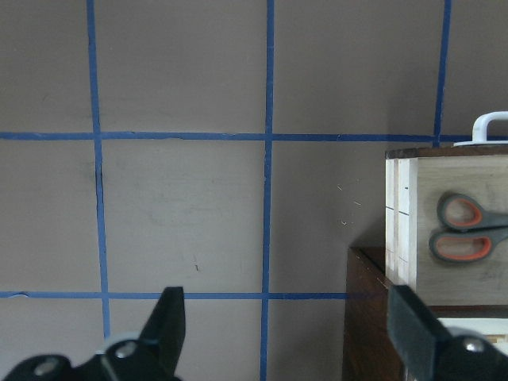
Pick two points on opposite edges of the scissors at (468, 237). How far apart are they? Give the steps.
True size ≈ 6.8 cm
Opposite edges: (462, 262), (477, 203)
Apparent size = sqrt((477 - 462)^2 + (262 - 203)^2) = 61 px
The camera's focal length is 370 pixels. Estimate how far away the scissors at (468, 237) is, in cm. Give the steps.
Distance = focal length * true size / apparent size = 370 * 6.8 / 61 = 41.2 cm
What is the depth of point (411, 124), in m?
0.526
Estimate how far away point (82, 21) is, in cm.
50.5
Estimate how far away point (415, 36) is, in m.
0.514
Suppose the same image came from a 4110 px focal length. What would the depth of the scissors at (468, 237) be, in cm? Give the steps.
Distance = focal length * true size / apparent size = 4110 * 6.8 / 61 = 458.2 cm
